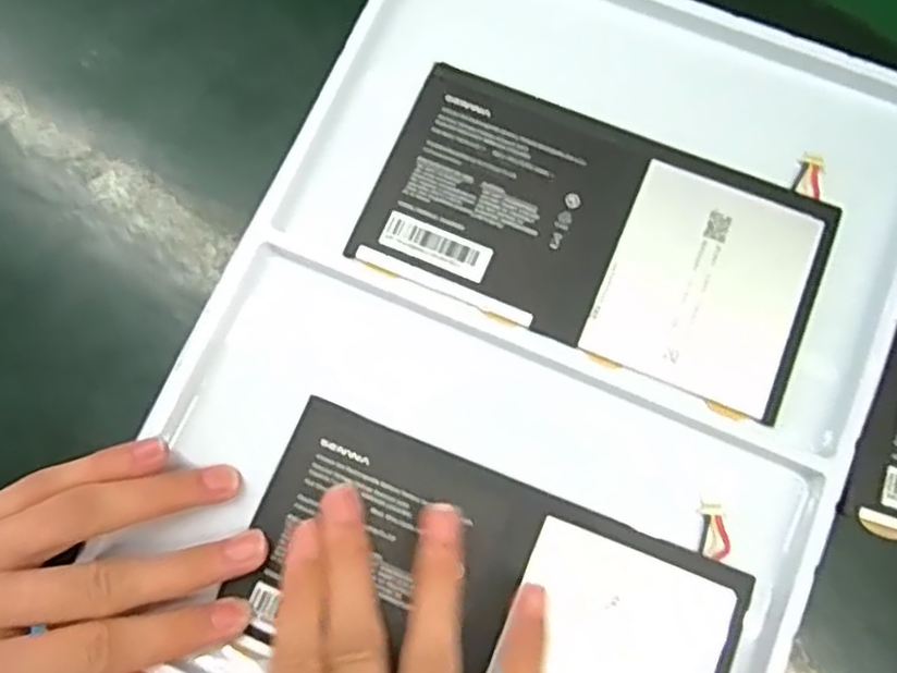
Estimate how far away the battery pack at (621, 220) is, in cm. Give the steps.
Opposite edges: (389, 152), (809, 319)
True size ~ 17.6 cm
Size in the image = sqrt((809 - 389)**2 + (319 - 152)**2) = 452 px
Focal length ~ 760 px
Depth = focal length * true size / size in the image = 760 * 17.6 / 452 = 29.6 cm
